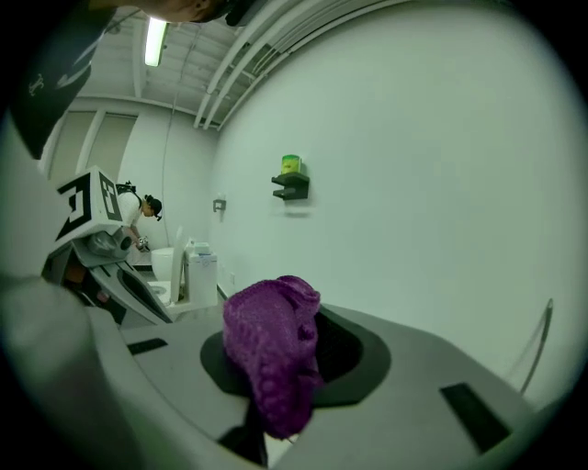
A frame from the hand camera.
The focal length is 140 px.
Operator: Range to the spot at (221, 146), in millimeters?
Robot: 1816 mm.
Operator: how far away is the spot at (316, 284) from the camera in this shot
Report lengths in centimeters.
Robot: 57.5 cm.
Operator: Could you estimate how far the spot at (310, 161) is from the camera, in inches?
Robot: 24.2 in.
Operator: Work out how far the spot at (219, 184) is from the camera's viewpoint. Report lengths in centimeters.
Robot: 166.2 cm.
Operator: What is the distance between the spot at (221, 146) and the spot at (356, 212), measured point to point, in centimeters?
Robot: 234.3 cm.
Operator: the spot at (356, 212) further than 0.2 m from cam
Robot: Yes.
